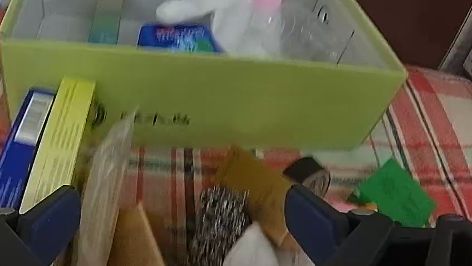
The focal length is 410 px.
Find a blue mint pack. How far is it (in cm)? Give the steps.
Location: (179, 37)
Edges: (138, 34), (214, 39)
Size in the image = √((214 − 138)² + (39 − 34)²) = 76 px
Physical size ≈ 5.7 cm
Distance from the camera = focal length × physical size ÷ size in the image = 410 × 5.7 ÷ 76 = 30.8 cm
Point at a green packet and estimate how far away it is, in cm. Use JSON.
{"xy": [393, 194], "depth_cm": 28.3}
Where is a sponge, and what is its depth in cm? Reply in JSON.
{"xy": [143, 264], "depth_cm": 19.8}
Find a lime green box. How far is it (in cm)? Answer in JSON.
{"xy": [244, 97], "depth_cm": 27.4}
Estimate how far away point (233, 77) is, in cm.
26.0
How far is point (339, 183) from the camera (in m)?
0.30
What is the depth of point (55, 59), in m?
0.23
